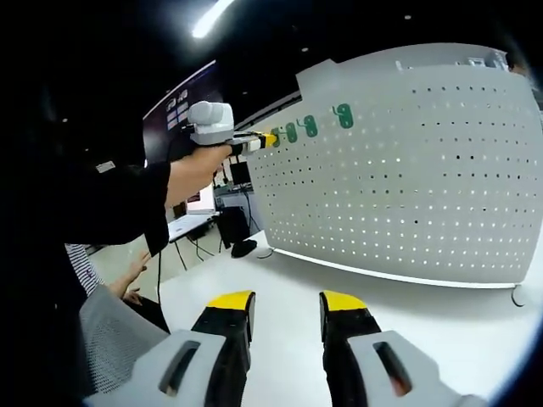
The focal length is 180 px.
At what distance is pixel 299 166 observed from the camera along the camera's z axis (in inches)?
14.75

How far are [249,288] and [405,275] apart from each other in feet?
1.115

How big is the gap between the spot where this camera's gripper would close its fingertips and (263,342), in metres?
0.195

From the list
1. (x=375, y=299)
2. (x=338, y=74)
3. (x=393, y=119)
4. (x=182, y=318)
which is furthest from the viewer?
(x=338, y=74)

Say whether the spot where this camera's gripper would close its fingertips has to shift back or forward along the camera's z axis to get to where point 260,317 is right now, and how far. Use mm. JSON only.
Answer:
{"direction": "forward", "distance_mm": 163}

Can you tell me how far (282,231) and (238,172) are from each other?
2.585 meters

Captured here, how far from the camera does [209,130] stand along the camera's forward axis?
249 mm

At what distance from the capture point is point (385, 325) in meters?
0.199

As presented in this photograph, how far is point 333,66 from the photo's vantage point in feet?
7.227

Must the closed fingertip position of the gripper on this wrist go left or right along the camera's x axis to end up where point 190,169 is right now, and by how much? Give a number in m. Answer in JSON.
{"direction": "left", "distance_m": 0.156}

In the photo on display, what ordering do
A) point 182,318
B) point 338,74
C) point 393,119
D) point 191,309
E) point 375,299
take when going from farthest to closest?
point 338,74 → point 191,309 → point 182,318 → point 375,299 → point 393,119

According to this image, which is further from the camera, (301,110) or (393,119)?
(301,110)

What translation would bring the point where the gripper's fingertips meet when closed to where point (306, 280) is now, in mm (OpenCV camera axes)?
(43, 105, 249)

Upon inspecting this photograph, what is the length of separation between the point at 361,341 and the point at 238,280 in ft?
1.388

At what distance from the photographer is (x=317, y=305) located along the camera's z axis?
292 millimetres

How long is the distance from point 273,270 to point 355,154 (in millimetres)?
337

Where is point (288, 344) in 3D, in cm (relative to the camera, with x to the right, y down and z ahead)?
(0.9, 21.0, 21.8)

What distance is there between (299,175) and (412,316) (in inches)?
13.92

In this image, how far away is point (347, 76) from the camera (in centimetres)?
215.8

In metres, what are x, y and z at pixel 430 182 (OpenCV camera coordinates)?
(0.224, -0.039, 0.201)

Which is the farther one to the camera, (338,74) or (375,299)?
(338,74)

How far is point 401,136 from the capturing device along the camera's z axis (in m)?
0.212

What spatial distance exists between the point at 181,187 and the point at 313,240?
1.010 feet

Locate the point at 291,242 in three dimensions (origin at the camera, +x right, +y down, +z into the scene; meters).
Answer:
(0.024, 0.091, 0.480)

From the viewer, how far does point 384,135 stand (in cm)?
23.1

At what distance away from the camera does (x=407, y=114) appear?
0.627 feet
